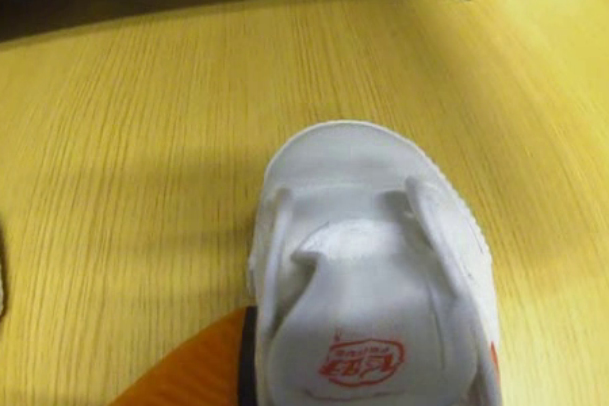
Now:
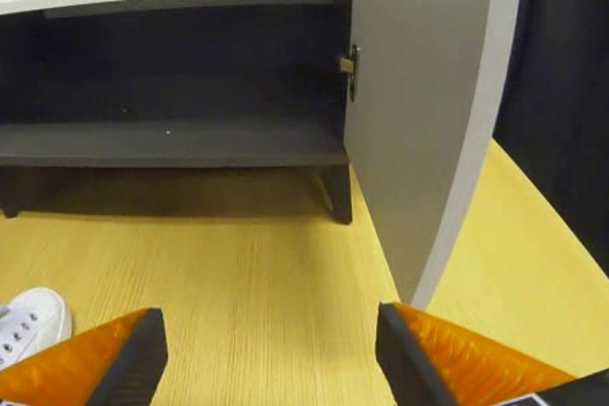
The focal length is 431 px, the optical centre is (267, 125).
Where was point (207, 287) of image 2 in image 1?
[253, 114]
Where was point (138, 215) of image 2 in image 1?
[113, 18]
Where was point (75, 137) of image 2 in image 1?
out of view
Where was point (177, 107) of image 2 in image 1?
out of view
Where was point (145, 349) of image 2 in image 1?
on the gripper
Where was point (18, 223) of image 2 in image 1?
out of view
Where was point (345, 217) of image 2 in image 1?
out of view
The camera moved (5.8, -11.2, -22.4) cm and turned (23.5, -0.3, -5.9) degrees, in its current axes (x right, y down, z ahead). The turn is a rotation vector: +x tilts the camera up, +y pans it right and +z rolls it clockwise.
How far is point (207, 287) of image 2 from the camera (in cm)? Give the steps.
Match in image 1: (253, 114)
Lens distortion: too large to triangulate
Depth by eye ≈ 44.1 cm
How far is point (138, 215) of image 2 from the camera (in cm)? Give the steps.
Match in image 1: (113, 18)
Lens distortion: too large to triangulate
Depth by eye ≈ 55.2 cm
